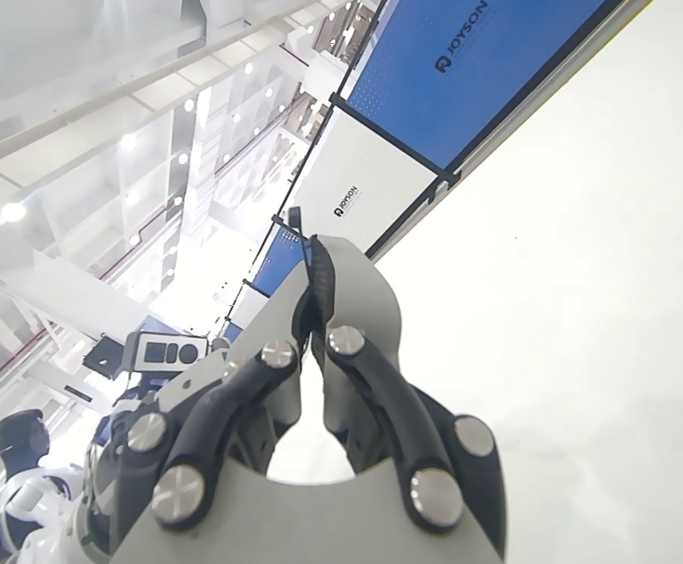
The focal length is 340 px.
(1) Which object, the surface at <26, 119> or the surface at <418, 399>, has more distance to the camera?
Solution: I'd go with the surface at <26, 119>.
(2) Which object, the surface at <145, 65> or the surface at <347, 93>, has more distance to the camera?
Solution: I'd go with the surface at <145, 65>.
(3) Which object, the surface at <369, 390> or the surface at <347, 13>, has more distance to the camera?
Solution: I'd go with the surface at <347, 13>.
